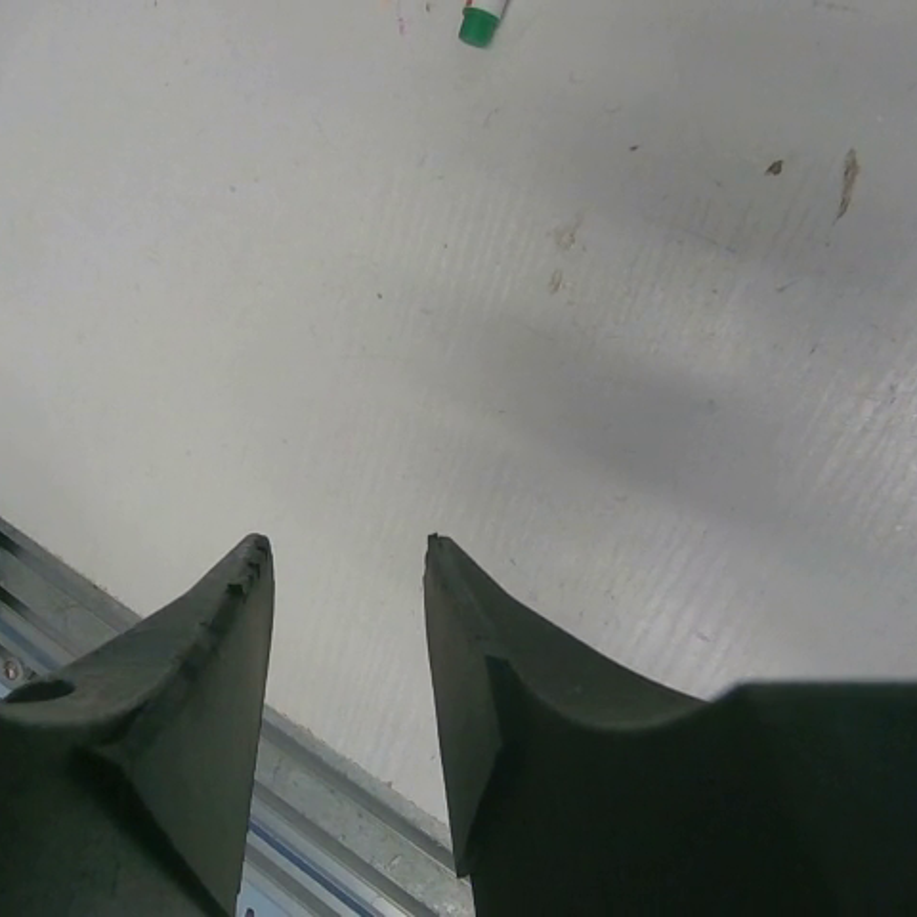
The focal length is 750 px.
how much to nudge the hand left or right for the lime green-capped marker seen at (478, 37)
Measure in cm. right: 3.6 centimeters
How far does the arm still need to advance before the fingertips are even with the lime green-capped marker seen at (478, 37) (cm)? 14.5 centimeters
